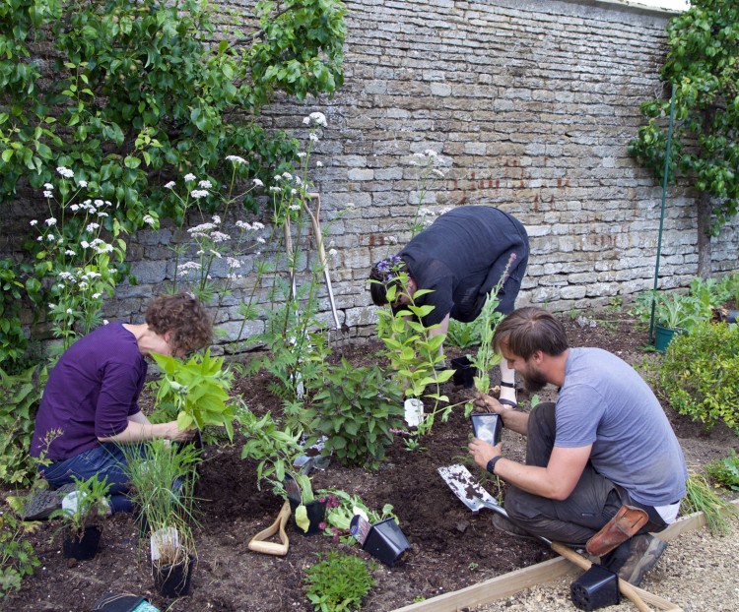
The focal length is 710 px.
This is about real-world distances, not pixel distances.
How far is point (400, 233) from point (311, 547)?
12.7 ft

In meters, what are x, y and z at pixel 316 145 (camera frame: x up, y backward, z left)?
(1.34, -5.92, 0.44)

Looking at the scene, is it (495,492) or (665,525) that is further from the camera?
(495,492)

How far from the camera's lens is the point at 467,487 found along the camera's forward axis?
3518 millimetres

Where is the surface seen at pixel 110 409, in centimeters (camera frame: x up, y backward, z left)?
(-45, -310, 113)

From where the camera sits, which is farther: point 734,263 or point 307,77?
point 734,263

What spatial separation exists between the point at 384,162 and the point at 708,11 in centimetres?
419

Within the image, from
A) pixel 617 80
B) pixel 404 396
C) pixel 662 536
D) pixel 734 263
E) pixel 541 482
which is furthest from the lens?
pixel 734 263

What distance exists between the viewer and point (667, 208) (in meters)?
8.41

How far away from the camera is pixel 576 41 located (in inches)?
294

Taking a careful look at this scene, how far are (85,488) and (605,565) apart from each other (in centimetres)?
220

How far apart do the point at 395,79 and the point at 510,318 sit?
3.91 m

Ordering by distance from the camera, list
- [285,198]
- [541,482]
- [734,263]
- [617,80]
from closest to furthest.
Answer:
[541,482] < [285,198] < [617,80] < [734,263]

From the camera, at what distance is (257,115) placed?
546cm

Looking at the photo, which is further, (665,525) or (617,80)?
(617,80)

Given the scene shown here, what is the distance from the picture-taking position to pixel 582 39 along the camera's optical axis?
7500 mm

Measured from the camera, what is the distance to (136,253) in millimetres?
5242

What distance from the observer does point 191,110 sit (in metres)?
4.78

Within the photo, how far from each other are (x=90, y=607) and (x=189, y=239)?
3247mm

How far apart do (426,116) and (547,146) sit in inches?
62.7

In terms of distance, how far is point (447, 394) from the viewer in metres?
4.84

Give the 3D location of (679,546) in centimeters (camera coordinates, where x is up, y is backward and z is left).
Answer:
(-117, -346, -151)

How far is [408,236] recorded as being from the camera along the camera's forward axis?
6598 mm
